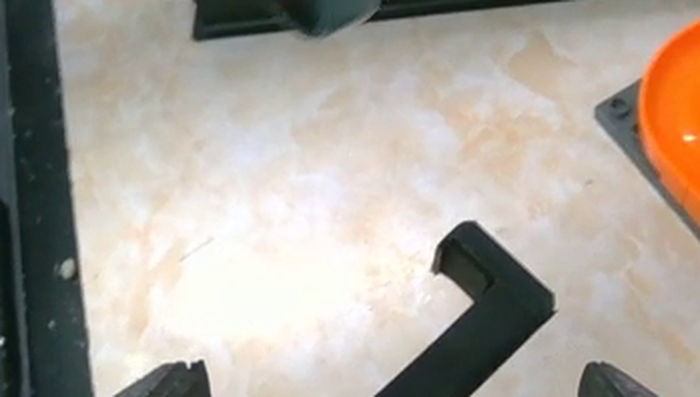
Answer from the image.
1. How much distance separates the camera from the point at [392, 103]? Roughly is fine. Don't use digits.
Four hundred thirty-four millimetres
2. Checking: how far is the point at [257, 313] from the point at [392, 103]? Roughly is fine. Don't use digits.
One hundred twenty-three millimetres
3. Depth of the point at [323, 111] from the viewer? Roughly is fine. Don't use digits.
Four hundred forty-two millimetres
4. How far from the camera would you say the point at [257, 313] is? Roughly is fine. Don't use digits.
Three hundred ninety-nine millimetres
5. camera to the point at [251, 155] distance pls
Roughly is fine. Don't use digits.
Four hundred thirty-nine millimetres
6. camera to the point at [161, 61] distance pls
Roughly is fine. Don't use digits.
Four hundred eighty-one millimetres
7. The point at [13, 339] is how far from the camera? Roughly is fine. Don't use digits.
Four hundred twenty-six millimetres
